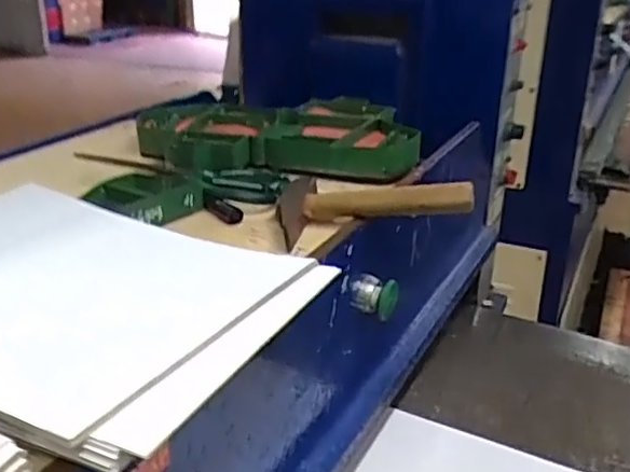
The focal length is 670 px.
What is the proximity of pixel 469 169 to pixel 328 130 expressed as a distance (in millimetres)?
277

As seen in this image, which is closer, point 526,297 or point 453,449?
point 453,449

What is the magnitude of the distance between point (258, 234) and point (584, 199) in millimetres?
1340

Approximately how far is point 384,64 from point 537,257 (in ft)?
2.410

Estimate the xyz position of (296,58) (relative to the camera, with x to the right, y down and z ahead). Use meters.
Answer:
(-0.033, -0.305, 1.144)

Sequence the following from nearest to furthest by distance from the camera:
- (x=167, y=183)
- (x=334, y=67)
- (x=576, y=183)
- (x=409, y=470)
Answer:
(x=167, y=183), (x=409, y=470), (x=334, y=67), (x=576, y=183)

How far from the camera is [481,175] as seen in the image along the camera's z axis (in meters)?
0.997

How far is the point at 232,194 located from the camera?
61.2 cm

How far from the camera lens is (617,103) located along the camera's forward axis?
7.560ft

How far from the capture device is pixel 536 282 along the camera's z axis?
5.615ft

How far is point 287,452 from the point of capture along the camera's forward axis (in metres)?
0.550

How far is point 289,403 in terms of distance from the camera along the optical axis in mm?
524

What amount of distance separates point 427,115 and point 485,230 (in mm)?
504

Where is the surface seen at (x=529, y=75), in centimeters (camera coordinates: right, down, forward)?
(44.2, -33.1, 139.0)

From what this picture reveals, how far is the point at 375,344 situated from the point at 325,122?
309 mm

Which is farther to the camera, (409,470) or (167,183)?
(409,470)

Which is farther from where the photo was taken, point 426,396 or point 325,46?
point 325,46

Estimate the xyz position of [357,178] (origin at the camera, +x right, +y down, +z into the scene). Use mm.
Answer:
(43, -59, 678)

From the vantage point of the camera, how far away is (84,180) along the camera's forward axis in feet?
2.182

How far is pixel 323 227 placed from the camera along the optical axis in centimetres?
58.0

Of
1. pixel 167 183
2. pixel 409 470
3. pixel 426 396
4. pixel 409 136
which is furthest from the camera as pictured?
pixel 426 396

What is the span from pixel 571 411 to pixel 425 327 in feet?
0.812

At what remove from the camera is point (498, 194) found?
1.079 meters
